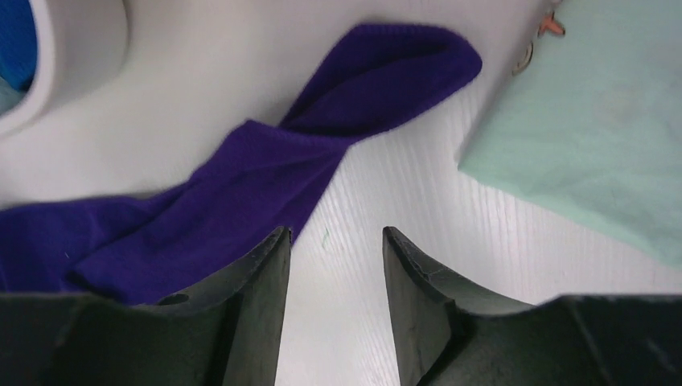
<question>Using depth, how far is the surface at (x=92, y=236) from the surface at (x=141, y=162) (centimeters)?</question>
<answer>Approx. 9.6 cm.</answer>
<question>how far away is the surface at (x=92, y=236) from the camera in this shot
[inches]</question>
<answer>Approx. 12.2 in.</answer>
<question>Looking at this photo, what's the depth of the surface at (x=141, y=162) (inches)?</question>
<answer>Approx. 10.9 in.</answer>
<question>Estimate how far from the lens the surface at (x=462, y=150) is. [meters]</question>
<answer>Approx. 0.215 m.</answer>
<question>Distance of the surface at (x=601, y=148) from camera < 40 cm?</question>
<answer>Yes.</answer>
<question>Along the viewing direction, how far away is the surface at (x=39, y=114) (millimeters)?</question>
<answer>Approx. 187 mm.</answer>
